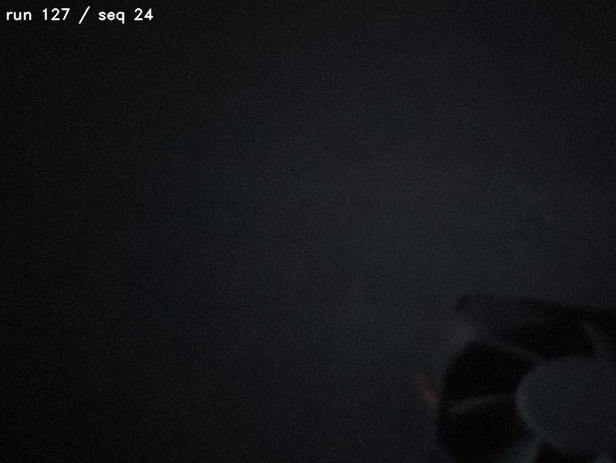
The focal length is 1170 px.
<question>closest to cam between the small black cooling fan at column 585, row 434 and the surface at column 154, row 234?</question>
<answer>small black cooling fan at column 585, row 434</answer>
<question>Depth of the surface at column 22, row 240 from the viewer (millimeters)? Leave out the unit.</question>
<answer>452</answer>
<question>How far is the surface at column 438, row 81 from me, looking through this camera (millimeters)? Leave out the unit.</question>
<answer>574</answer>
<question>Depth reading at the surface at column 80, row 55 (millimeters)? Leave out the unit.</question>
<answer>588</answer>
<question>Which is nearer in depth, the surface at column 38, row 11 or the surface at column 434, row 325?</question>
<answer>surface at column 434, row 325</answer>
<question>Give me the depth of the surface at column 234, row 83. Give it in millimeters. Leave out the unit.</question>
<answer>567</answer>
